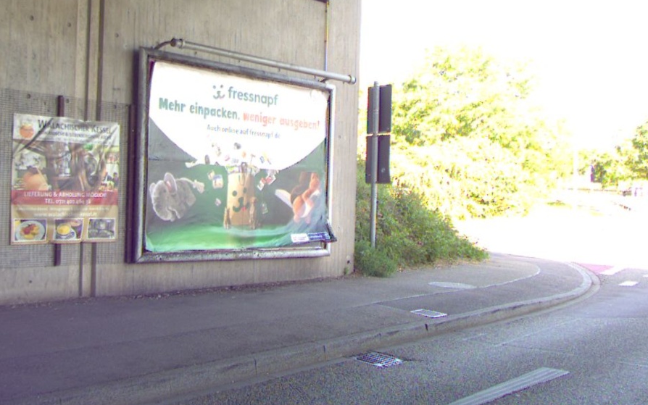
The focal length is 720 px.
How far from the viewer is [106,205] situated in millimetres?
8886

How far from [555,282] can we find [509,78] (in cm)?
5223

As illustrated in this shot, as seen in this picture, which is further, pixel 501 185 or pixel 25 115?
pixel 501 185

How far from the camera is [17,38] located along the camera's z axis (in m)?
7.93

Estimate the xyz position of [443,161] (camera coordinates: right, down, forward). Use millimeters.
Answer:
(7901, -2733, 50966)

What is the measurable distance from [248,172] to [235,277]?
151 centimetres

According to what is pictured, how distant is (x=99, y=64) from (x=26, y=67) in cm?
104

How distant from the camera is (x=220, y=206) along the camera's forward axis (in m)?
10.2

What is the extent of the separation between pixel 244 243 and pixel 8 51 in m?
4.31

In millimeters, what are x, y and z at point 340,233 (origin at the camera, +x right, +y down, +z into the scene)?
(250, 505, 12434)

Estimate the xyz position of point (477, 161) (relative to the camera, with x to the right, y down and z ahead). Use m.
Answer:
(10.06, -2.70, 50.63)

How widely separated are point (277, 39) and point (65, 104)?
3.91 meters

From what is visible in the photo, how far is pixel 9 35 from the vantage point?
309 inches

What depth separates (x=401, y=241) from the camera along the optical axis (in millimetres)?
14458

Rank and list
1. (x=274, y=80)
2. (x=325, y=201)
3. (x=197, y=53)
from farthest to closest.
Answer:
(x=325, y=201) → (x=274, y=80) → (x=197, y=53)

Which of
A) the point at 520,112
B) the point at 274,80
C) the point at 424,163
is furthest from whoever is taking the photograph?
the point at 520,112

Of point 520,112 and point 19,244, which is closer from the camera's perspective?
point 19,244

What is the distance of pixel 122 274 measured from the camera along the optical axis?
9087 mm

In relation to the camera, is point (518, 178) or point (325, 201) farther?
point (518, 178)

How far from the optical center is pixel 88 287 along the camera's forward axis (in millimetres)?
8765

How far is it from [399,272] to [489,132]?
5040 centimetres

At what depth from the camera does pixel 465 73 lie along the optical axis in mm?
70932

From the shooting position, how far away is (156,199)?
9333 mm
